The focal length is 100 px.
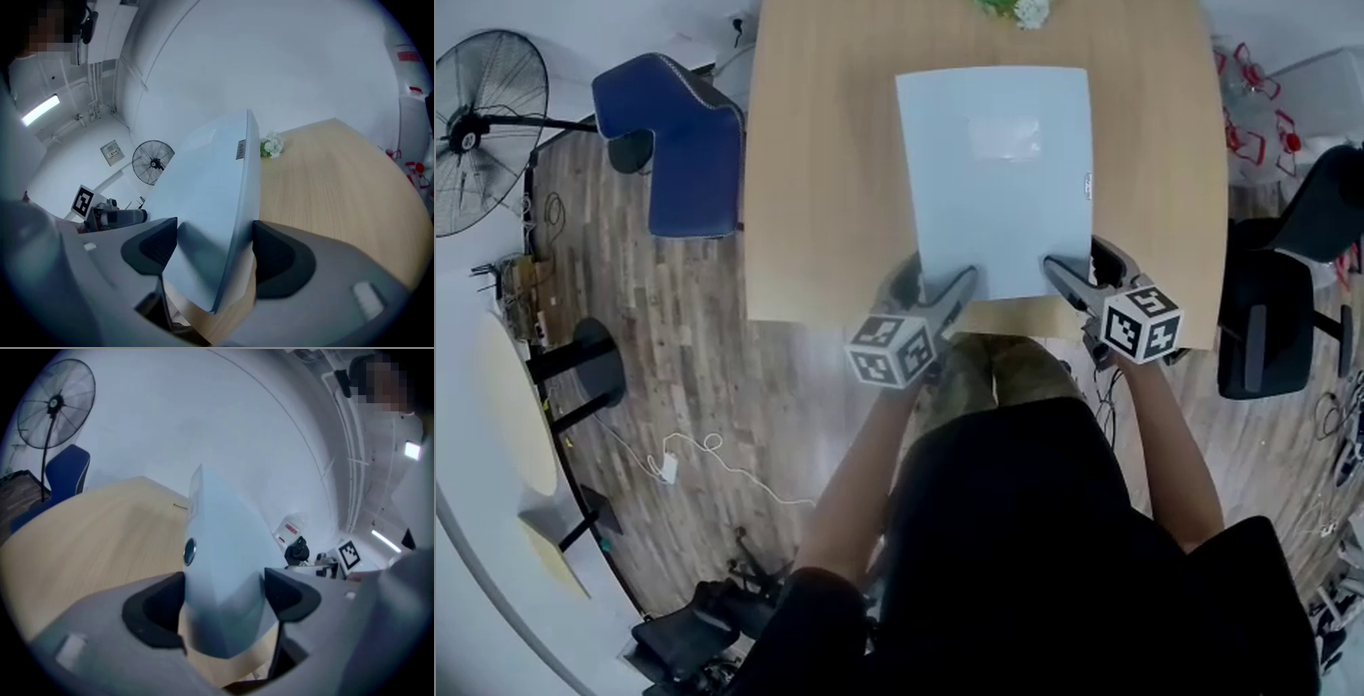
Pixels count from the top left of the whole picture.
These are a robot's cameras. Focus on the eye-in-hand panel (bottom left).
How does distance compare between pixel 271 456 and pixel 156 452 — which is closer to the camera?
pixel 156 452

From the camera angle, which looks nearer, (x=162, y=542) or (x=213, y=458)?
(x=162, y=542)

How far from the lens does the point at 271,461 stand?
2.983 ft

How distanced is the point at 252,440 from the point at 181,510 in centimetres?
86.7

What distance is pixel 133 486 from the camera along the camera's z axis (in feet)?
1.458

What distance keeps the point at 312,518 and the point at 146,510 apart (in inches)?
96.89

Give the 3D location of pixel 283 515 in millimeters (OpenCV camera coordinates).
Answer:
(888, -85, 1301)

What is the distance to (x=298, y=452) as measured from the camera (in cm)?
93.2

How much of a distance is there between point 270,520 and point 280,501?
0.275 meters

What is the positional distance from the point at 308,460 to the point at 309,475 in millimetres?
230

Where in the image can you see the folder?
[224,573]

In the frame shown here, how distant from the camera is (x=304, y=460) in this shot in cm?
100.1

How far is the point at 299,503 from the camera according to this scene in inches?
51.29

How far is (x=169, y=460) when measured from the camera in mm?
679

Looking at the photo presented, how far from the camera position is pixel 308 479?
3.767 ft

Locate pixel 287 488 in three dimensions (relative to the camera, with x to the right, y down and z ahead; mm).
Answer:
(834, -407, 1117)

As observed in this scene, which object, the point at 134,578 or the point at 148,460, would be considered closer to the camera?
the point at 134,578

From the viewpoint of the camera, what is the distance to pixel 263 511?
3.821ft
